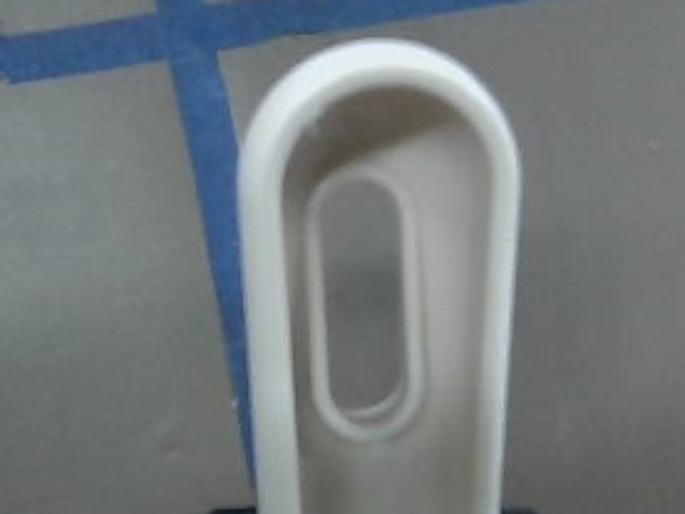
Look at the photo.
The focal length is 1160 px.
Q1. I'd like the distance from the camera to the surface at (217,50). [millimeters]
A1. Depth: 241 mm.

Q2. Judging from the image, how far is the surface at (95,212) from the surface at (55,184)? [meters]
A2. It's about 0.010 m.

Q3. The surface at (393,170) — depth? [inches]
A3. Approximately 6.0 in.

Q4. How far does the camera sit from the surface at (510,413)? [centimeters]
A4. Roughly 24.7 cm from the viewpoint.

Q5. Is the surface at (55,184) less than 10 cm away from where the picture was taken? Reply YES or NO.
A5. NO

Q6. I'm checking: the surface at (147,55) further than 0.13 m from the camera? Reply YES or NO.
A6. YES

